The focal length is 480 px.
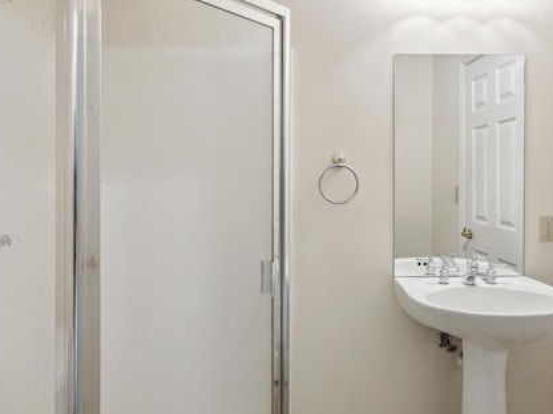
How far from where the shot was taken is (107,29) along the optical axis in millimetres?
1036

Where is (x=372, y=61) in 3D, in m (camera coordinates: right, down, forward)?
(0.41, -0.62, 2.01)

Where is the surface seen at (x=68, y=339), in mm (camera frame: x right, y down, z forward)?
(-417, 265, 998)

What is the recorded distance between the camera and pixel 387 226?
2038mm

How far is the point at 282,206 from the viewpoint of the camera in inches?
60.6

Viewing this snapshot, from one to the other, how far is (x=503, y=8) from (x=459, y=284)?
1.18 metres

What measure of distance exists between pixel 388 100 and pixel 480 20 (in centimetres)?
51

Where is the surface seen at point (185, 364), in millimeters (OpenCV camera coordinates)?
(-237, 412, 1286)

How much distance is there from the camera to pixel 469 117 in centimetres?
201

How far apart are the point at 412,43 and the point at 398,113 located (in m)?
0.30

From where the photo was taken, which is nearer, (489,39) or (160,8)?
(160,8)

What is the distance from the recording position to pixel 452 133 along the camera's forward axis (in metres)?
2.01

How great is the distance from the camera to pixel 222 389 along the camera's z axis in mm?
1397

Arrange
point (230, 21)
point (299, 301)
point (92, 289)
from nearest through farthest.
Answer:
point (92, 289) < point (230, 21) < point (299, 301)

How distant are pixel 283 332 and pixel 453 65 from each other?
1314mm

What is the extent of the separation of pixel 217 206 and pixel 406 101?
1.08 metres

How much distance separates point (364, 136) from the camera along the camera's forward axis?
203cm

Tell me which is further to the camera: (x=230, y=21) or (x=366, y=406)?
(x=366, y=406)

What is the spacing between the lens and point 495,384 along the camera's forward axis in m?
1.74

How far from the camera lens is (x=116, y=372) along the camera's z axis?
112cm

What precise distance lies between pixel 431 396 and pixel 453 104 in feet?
4.14

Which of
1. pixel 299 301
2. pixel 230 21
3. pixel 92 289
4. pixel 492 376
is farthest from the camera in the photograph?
pixel 299 301

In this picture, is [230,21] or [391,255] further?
[391,255]
